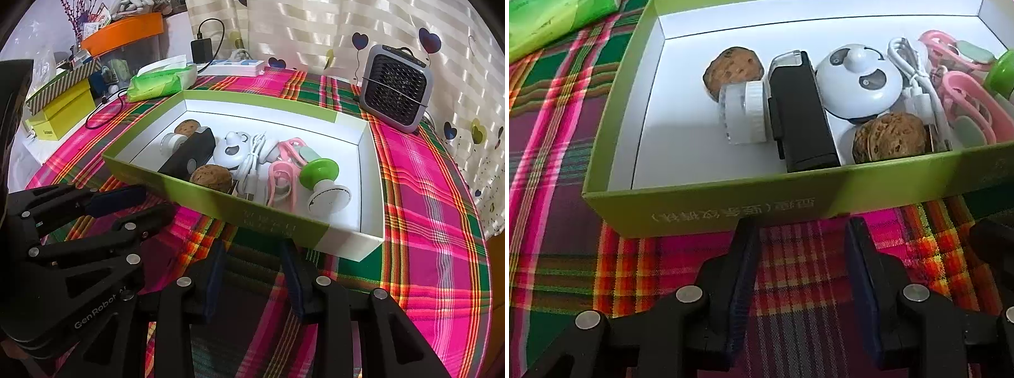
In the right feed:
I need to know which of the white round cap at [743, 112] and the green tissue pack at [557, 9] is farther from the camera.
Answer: That would be the green tissue pack.
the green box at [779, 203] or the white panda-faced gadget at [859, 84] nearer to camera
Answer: The nearer one is the green box.
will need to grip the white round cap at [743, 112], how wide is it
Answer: About 1.8 centimeters, judging by the image.
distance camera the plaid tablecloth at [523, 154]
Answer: I'd estimate 15.8 centimeters.
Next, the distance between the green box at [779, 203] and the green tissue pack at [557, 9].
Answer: roughly 26.2 centimeters
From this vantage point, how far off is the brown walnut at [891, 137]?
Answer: Close to 12.3 centimeters.
